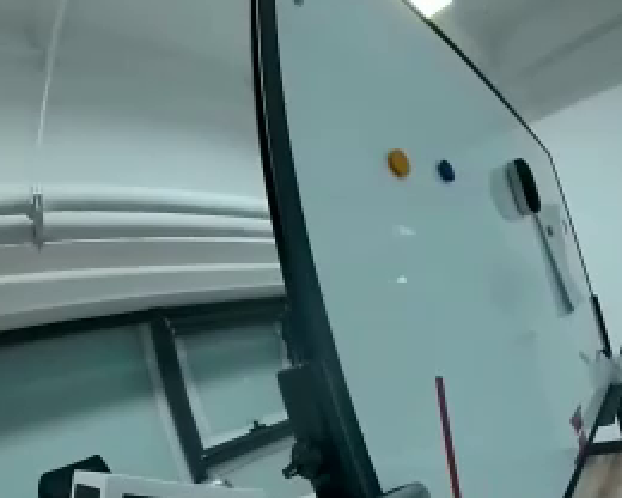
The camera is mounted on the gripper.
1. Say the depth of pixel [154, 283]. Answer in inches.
~85.3 in
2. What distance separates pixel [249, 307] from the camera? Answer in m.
~2.682 m
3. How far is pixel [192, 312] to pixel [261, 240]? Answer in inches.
~24.5 in
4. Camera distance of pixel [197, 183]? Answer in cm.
~246.4 cm
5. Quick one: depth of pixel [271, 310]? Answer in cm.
~276.2 cm
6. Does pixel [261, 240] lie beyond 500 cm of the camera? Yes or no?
No
